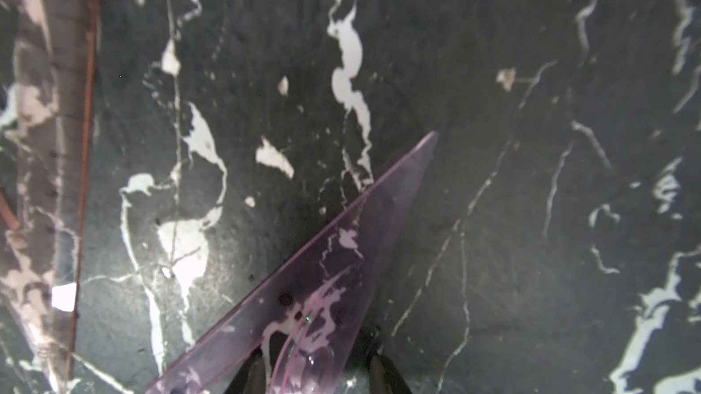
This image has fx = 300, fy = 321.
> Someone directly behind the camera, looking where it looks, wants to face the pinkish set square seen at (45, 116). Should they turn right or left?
left
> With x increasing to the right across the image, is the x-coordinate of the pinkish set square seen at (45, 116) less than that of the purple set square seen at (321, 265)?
yes
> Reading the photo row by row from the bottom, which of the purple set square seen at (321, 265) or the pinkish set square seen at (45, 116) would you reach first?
the purple set square
